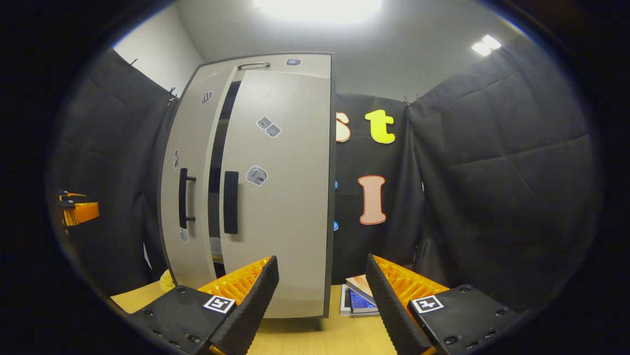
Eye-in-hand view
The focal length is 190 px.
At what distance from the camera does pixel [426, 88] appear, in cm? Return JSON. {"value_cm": 95.3}
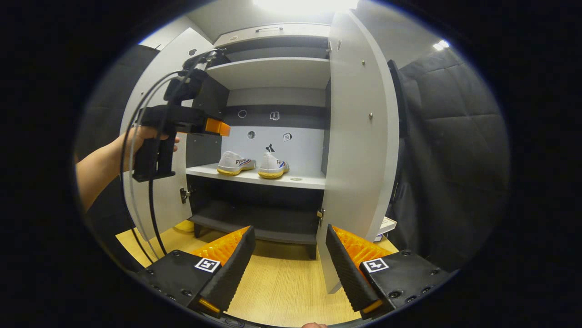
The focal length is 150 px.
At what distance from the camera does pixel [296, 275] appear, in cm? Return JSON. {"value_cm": 32.1}
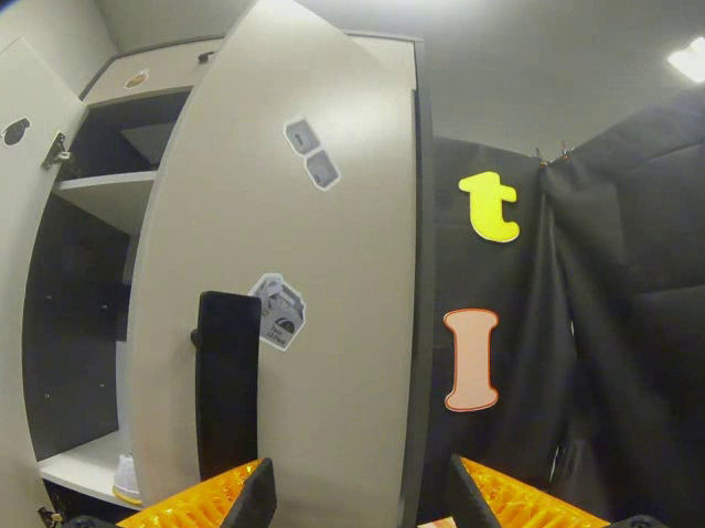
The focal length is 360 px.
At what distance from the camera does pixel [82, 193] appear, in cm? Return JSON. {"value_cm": 38.1}
